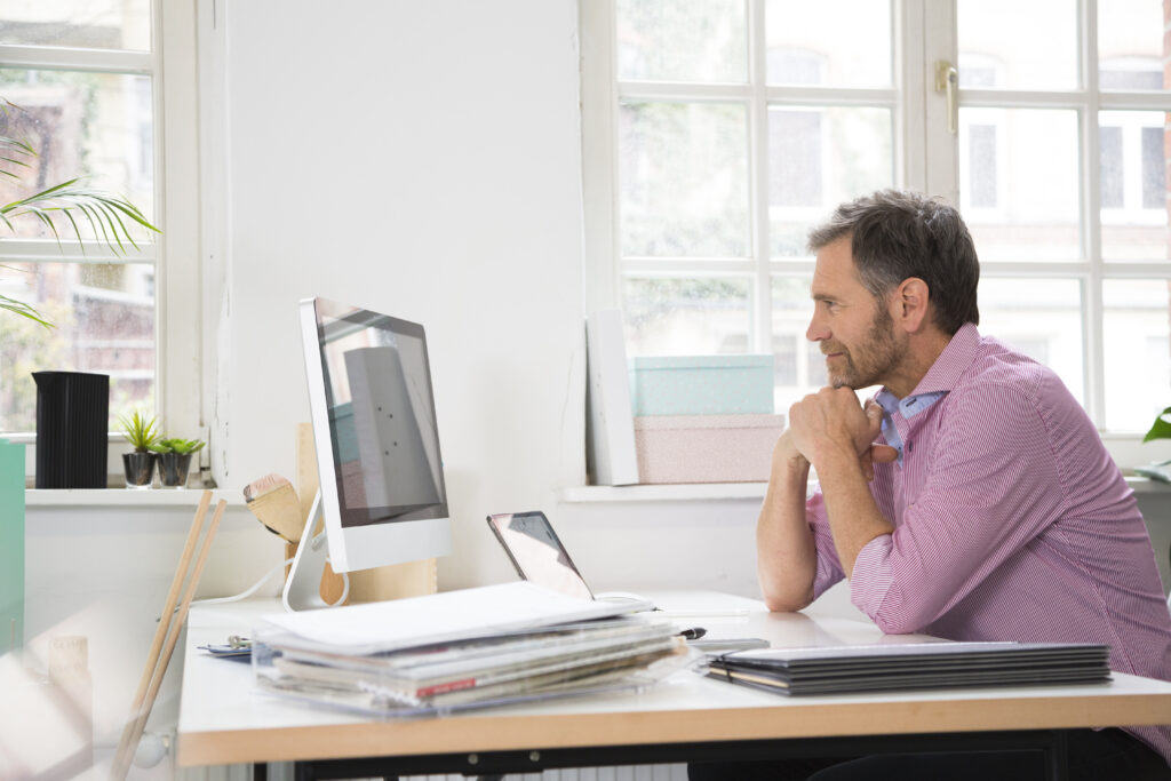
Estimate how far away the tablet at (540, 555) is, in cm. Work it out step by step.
Edge pixels: (487, 517), (593, 597)
Physical size ≈ 19.5 cm
Apparent size = √((593 - 487)² + (597 - 517)²) = 133 px
Focal length ≈ 1130 px
Depth = focal length × physical size / apparent size = 1130 × 19.5 / 133 = 165.7 cm
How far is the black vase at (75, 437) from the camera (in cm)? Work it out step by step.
Edge pixels: (71, 371), (71, 488)
Physical size ≈ 22.9 cm
Apparent size = 488 - 371 = 117 px
Depth = focal length × physical size / apparent size = 1130 × 22.9 / 117 = 221.2 cm
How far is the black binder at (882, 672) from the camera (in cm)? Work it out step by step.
Edge pixels: (706, 674), (1109, 659)
Physical size ≈ 36.9 cm
Apparent size = √((1109 - 706)² + (674 - 659)²) = 403 px
Depth = focal length × physical size / apparent size = 1130 × 36.9 / 403 = 103.5 cm
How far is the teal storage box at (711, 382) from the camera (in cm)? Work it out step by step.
Edge pixels: (631, 386), (773, 383)
Physical size ≈ 29.8 cm
Apparent size = √((773 - 631)² + (386 - 383)²) = 142 px
Depth = focal length × physical size / apparent size = 1130 × 29.8 / 142 = 237.1 cm
